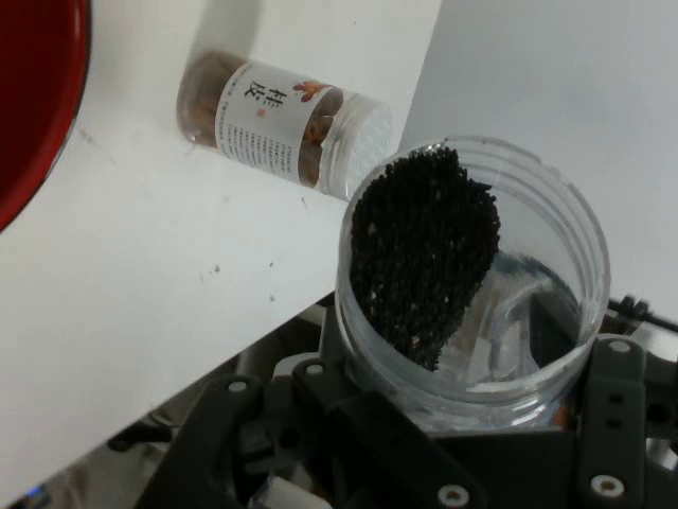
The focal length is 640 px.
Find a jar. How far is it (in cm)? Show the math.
Pixel: (314, 133)
Edge pixels: (265, 170), (299, 75)
Size in the image = sqrt((299 - 265)**2 + (170 - 75)**2) = 101 px
Real size ~ 6.0 cm
Depth = focal length * real size / size in the image = 640 * 6.0 / 101 = 38.0 cm
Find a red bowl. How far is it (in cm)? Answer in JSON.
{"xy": [43, 32], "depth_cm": 23.2}
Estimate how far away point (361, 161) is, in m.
0.377
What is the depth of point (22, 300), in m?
0.337
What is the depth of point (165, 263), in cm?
44.4
